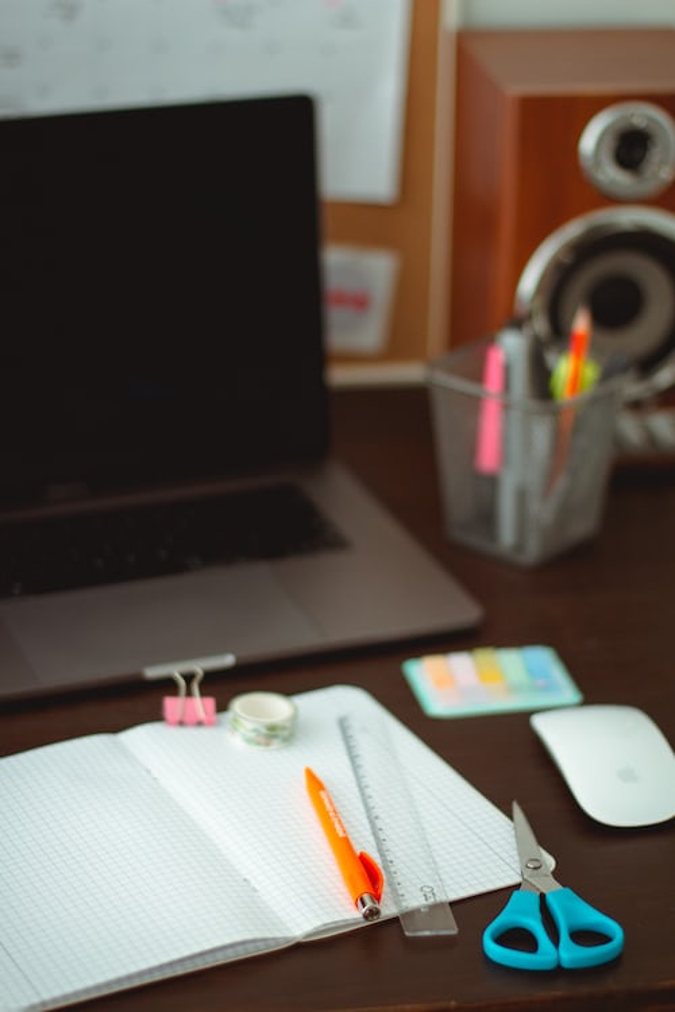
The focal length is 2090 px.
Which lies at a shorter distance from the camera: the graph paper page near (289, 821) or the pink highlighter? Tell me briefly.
The nearer one is the graph paper page.

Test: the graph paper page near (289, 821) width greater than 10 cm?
yes

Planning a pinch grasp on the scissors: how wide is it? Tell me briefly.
It's about 5.3 cm across.

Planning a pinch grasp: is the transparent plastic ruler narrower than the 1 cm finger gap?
no

